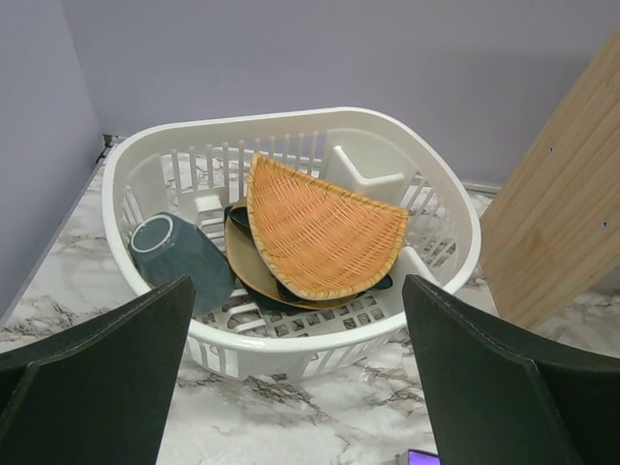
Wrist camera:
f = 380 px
**What's the range from the camera to the point at x=209, y=155? No need to be exact.**
Close to 50 cm.

**From where the camera sits, does the point at x=111, y=122 lie nearer than the point at x=353, y=359?**
No.

**Which is further into the scene, the point at x=43, y=51 or the point at x=585, y=175?**
It would be the point at x=43, y=51.

**I need to know if the point at x=577, y=237 is closer than 110 cm to the camera.**
Yes.

**Tell me the distance from the viewpoint to the point at x=213, y=175. No need to be exact.**
Close to 53 cm.

**For the log: distance between the point at x=111, y=122 and the point at x=353, y=359? No need to be exact.**
The distance is about 59 cm.

**how far is it the point at x=213, y=175 to the point at x=577, y=237
No need to be exact.**
roughly 46 cm

